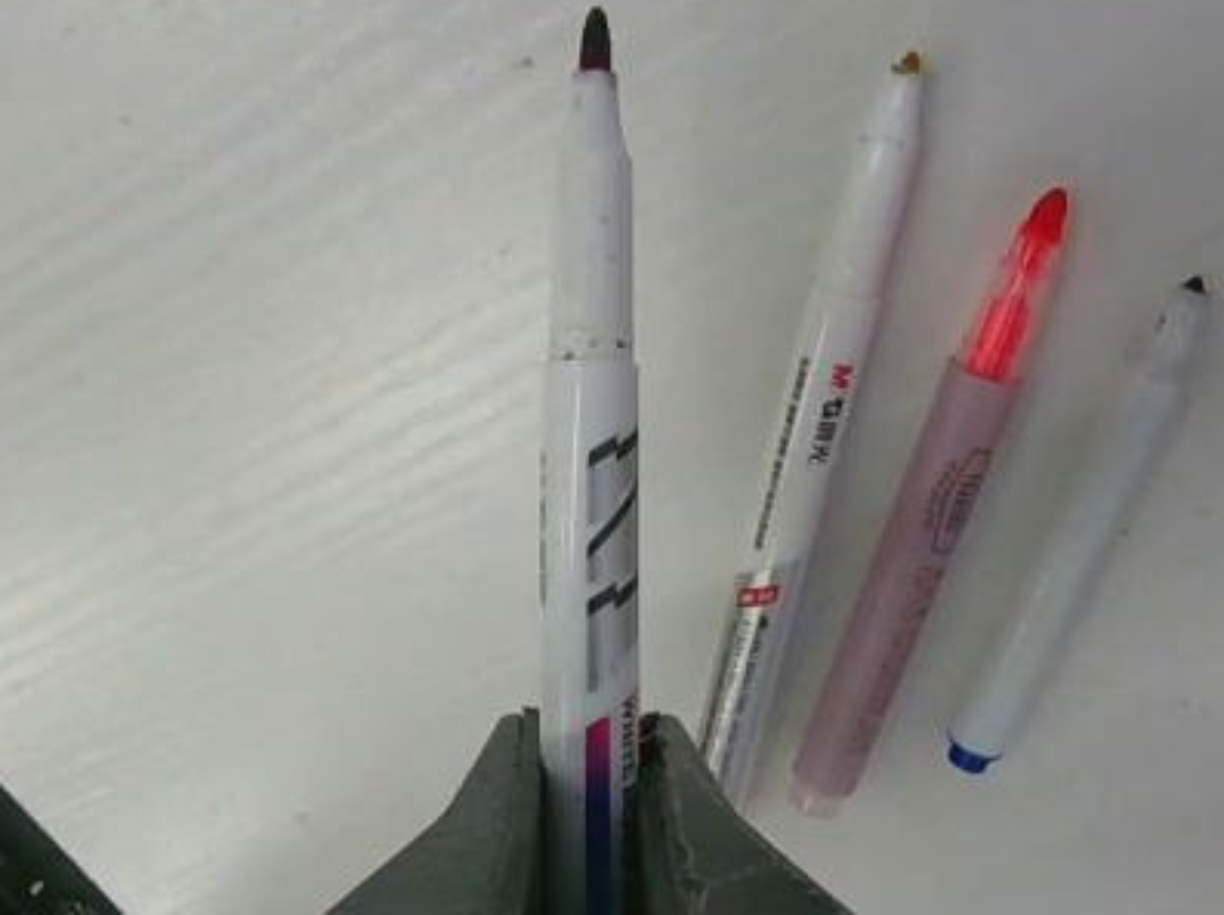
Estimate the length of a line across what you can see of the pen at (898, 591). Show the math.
Actual size ~ 10.6 cm
Opposite edges: (811, 814), (1057, 189)
Size in the image = sqrt((1057 - 811)**2 + (814 - 189)**2) = 672 px
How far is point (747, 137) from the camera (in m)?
0.162
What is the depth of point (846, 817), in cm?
21.5
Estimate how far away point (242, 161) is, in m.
0.171
